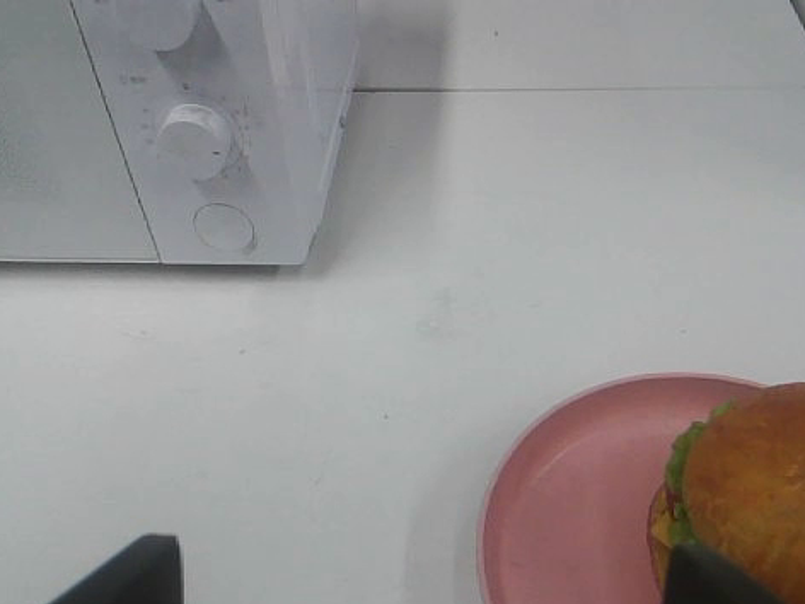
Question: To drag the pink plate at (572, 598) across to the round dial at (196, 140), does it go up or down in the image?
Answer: up

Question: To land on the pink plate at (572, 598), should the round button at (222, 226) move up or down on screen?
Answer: down

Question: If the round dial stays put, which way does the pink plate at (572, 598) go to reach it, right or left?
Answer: left

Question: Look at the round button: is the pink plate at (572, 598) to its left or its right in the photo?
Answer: right

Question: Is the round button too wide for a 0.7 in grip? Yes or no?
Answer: yes

